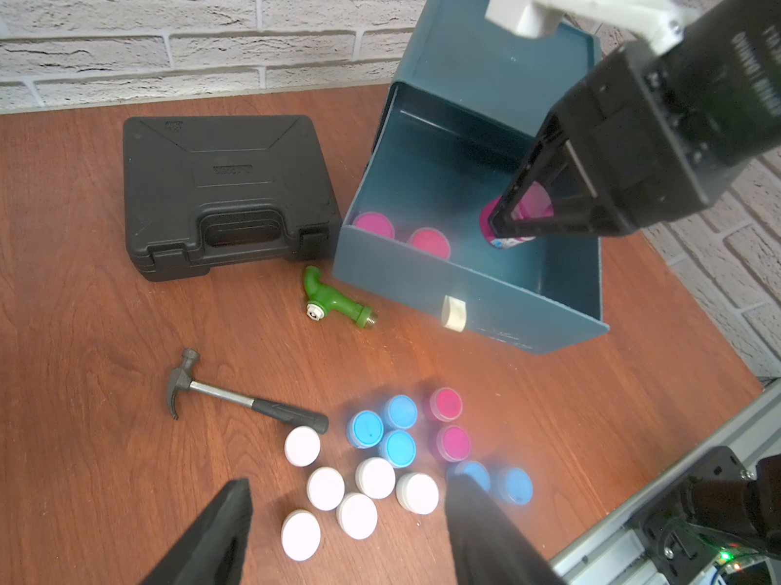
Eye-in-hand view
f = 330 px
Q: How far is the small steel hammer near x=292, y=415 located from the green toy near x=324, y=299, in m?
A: 0.128m.
